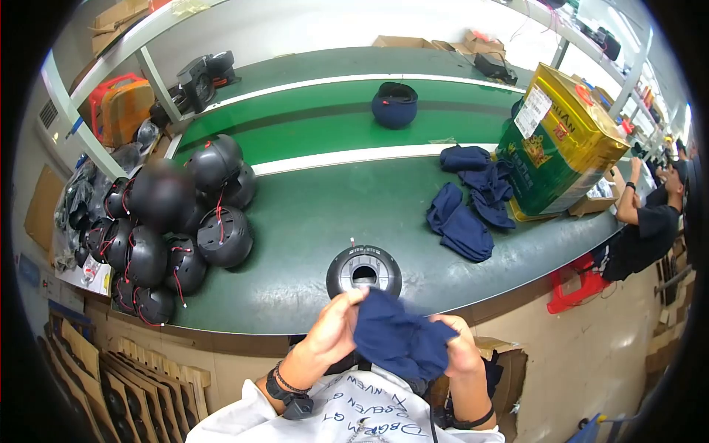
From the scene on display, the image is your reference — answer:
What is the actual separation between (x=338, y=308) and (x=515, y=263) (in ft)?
1.47

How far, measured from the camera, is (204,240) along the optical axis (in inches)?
15.69

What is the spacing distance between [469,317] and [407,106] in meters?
1.05

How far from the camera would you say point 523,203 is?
1.542 feet

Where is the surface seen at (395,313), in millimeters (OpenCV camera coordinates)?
(46, 124, 259)

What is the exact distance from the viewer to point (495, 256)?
0.46m

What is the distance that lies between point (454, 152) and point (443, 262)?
0.28m

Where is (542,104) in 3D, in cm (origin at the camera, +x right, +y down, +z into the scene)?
(41.1, -24.3, 33.2)

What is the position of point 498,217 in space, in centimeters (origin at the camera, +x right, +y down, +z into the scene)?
(33.8, 1.0, 47.0)

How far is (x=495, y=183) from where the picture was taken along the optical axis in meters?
0.49

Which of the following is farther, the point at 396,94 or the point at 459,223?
the point at 396,94

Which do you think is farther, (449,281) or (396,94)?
(396,94)

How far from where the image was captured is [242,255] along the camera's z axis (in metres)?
0.43

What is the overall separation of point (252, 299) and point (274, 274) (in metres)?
0.07

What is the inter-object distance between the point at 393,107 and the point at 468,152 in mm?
237

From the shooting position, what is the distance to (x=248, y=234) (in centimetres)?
42.7

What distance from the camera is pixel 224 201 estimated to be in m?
0.44

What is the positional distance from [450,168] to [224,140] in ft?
1.74

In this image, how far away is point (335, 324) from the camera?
0.870 ft

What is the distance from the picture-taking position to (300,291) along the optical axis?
431mm
